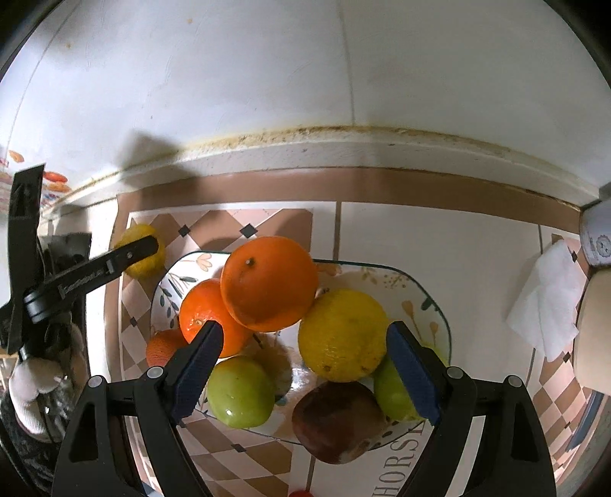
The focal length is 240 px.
[request] Report the depth value at pixel (x=177, y=144). I need it in inches. Leave out the unit.
[reply] 8
[request] Compute the depth of pixel (x=260, y=351) in camera coordinates. I need it in inches. Leave out the unit.
[reply] 8
[request] I need to know which is nearer the camera, pixel (x=219, y=374) or pixel (x=345, y=225).
[reply] pixel (x=219, y=374)
